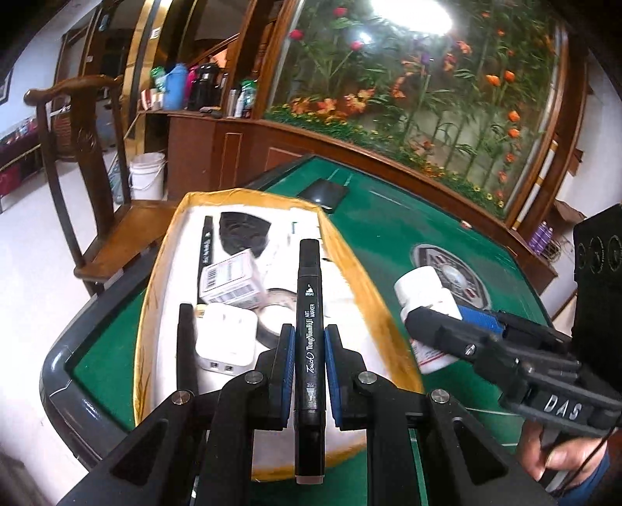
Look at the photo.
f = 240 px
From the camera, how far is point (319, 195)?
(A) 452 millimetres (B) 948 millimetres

(A) 452 millimetres

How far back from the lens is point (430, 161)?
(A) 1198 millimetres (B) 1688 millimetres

(A) 1198 millimetres

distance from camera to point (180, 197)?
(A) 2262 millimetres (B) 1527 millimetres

(B) 1527 millimetres

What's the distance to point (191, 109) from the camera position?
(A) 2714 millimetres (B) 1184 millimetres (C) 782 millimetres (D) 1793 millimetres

(B) 1184 millimetres

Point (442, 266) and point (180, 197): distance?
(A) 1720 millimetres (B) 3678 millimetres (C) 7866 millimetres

(A) 1720 millimetres

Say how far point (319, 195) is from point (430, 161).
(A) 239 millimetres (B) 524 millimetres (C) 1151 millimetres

(C) 1151 millimetres

